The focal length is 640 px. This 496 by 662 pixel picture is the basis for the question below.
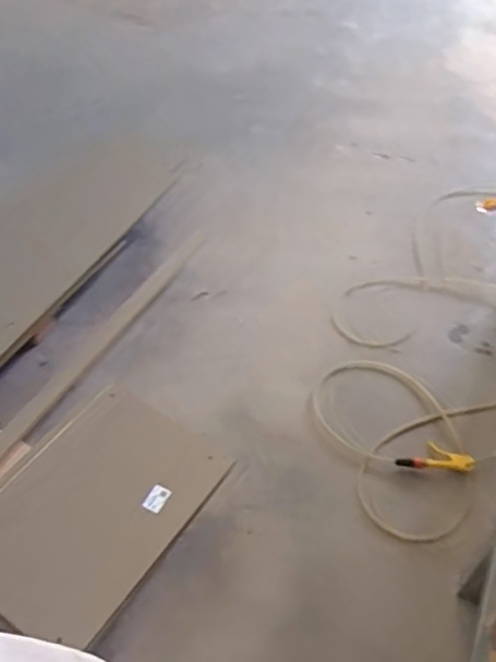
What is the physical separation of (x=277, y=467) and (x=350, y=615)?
1.307 ft

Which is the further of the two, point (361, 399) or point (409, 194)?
point (409, 194)

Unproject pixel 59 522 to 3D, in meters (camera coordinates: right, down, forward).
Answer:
(-0.404, 0.411, 1.351)

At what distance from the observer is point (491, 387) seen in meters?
1.85

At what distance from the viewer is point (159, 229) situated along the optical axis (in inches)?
83.50

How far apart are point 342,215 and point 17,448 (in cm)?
137.5

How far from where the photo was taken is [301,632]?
4.645 ft

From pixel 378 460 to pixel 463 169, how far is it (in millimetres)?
1346

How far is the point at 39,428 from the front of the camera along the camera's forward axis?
160.5cm

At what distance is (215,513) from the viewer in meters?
1.53

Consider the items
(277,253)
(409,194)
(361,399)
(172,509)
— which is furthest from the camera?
(409,194)

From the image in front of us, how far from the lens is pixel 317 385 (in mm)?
1834

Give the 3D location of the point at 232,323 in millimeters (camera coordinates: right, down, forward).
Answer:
(-47, -22, 1936)

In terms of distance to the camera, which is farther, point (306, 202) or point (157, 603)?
point (306, 202)

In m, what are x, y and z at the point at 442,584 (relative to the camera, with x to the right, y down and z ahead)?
(0.441, 0.577, 1.472)

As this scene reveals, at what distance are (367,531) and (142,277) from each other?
1.04 meters

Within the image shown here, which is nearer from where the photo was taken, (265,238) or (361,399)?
(361,399)

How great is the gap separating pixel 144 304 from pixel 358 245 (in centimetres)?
77.4

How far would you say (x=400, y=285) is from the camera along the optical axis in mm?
2081

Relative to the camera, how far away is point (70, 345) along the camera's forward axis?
185.8 cm

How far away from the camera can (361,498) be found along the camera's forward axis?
1615mm

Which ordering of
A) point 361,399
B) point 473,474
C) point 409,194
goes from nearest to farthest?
point 473,474 < point 361,399 < point 409,194

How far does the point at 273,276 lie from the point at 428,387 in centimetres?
58.8
